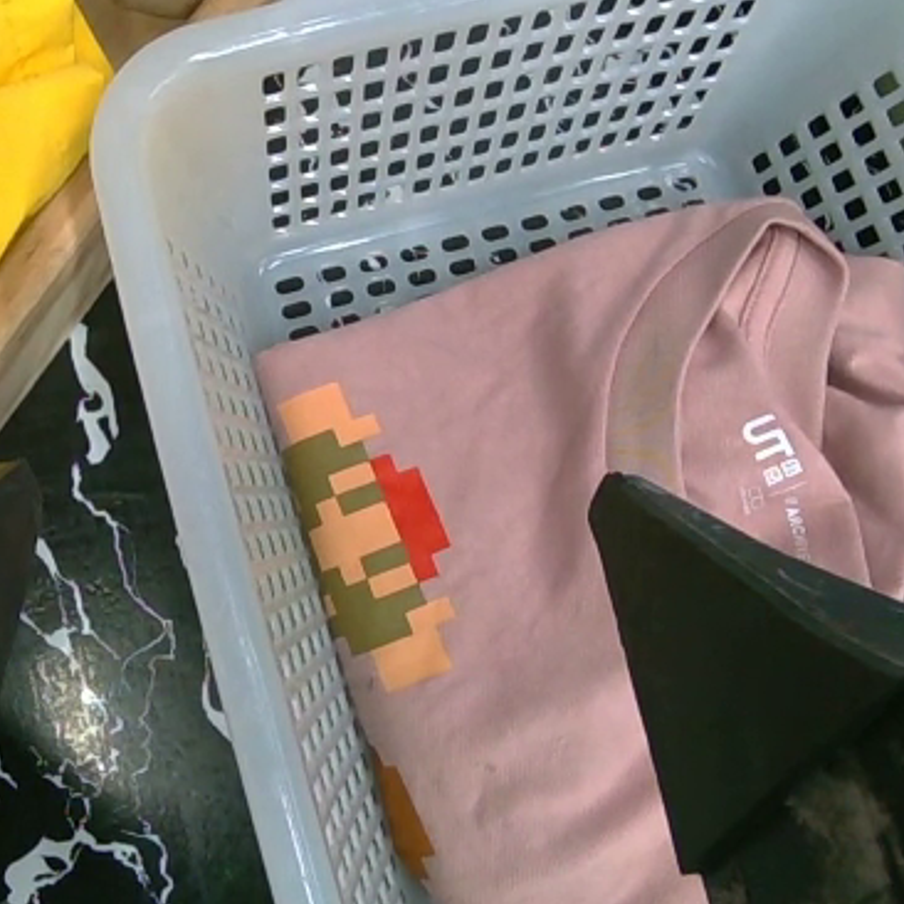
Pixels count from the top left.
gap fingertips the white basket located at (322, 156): 0.181 m
